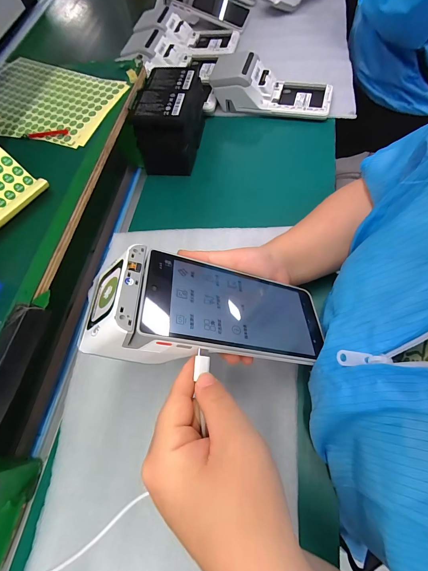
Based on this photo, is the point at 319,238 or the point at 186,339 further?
the point at 319,238

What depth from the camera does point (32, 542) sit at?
0.897ft

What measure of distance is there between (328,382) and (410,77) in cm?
73.8

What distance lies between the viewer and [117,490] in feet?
0.93

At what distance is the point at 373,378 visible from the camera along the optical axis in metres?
0.18

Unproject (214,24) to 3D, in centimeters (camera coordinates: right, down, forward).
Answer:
(0.5, -56.0, 58.3)

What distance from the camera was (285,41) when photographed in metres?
0.56

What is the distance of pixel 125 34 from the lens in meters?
1.25

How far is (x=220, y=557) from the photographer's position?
128 millimetres

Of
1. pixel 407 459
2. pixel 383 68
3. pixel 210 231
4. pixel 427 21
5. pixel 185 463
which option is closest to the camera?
pixel 185 463

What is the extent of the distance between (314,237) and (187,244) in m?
0.18

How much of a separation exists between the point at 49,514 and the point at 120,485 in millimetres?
69

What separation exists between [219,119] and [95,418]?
49.9cm

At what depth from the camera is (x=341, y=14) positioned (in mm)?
547

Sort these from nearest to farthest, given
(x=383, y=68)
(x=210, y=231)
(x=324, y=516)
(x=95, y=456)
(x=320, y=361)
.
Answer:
(x=320, y=361) → (x=324, y=516) → (x=95, y=456) → (x=210, y=231) → (x=383, y=68)

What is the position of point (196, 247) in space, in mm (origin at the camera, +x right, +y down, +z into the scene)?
(-22, -53, 392)

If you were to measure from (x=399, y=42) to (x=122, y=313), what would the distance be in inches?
28.22

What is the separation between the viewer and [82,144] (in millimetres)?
343

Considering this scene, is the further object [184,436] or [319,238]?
[319,238]

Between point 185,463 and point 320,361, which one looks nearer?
point 185,463

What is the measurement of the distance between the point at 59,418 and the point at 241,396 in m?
0.20

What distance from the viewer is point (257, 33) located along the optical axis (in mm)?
583

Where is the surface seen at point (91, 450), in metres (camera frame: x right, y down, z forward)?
(-0.126, 0.172, 0.303)
